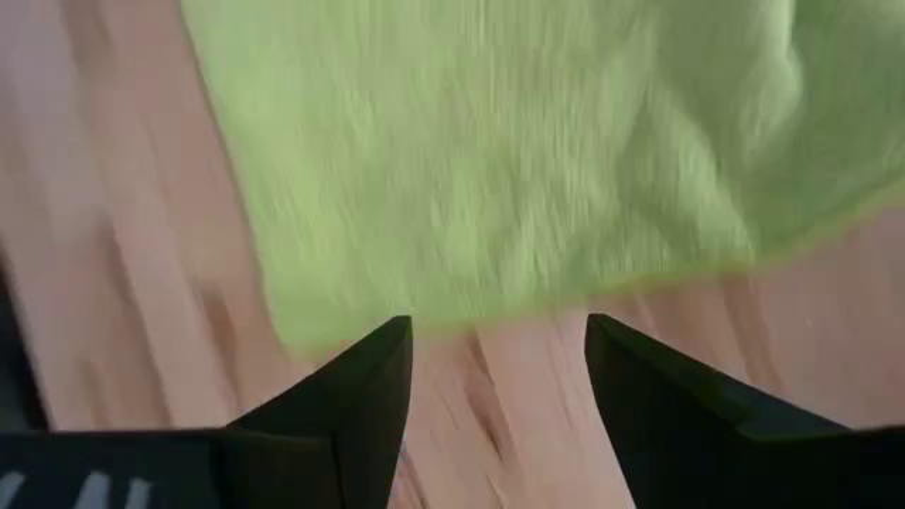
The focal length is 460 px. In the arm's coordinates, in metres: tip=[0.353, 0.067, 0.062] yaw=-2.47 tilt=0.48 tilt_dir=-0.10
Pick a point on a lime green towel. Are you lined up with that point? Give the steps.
Lime green towel: at (511, 156)
Spot straight below the gripper: (551, 299)
Error right in the image ≈ -0.014 m
Error up in the image ≈ 0.055 m
Image right, in the arm's axes = (cos(yaw), sin(yaw)) = (cos(-2.47), sin(-2.47)) = (-0.783, -0.622)
Image up, in the arm's axes = (-sin(yaw), cos(yaw)) = (0.622, -0.783)
Move = error right * image right + error up * image up = -0.014 * (-0.783, -0.622) + 0.055 * (0.622, -0.783) = (0.045, -0.034) m
Target = tip + move = (0.353, 0.067) + (0.045, -0.034) = (0.398, 0.033) m
Distance to move = sqrt(0.045^2 + (-0.034)^2) = 0.056 m
Lined up (within 0.02 m)? 0.056 >= 0.02, so no
